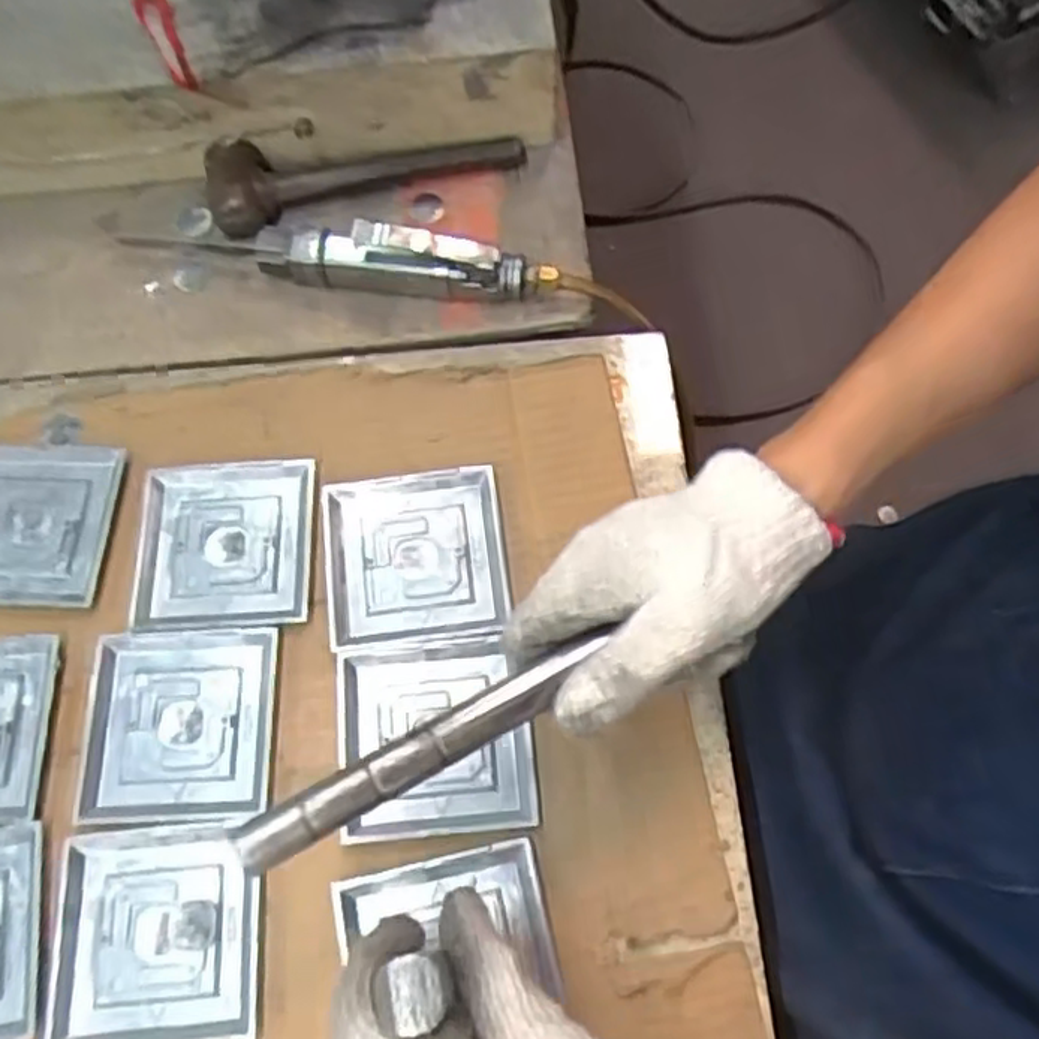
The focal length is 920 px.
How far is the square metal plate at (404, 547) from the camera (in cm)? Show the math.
Edges: (325, 570), (505, 547)
Real span parallel to the image plane ≈ 9.3 cm
Span in pixels = √((505 - 325)² + (570 - 547)²) = 181 px
Depth = focal length · real span / span in pixels = 920 · 9.3 / 181 = 47.3 cm
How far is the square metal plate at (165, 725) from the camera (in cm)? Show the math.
Edges: (88, 725), (273, 725)
Real span parallel to the image plane ≈ 9.0 cm
Span in pixels = 273 - 88 = 185 px
Depth = focal length · real span / span in pixels = 920 · 9.0 / 185 = 44.8 cm
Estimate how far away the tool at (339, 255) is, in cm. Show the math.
Edges: (121, 233), (563, 282)
Real span parallel to the image plane ≈ 25.7 cm
Span in pixels = √((563 - 121)² + (282 - 233)²) = 445 px
Depth = focal length · real span / span in pixels = 920 · 25.7 / 445 = 53.1 cm
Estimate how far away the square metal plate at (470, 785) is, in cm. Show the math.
Edges: (437, 643), (437, 836)
Real span parallel to the image plane ≈ 9.2 cm
Span in pixels = 836 - 643 = 193 px
Depth = focal length · real span / span in pixels = 920 · 9.2 / 193 = 43.9 cm
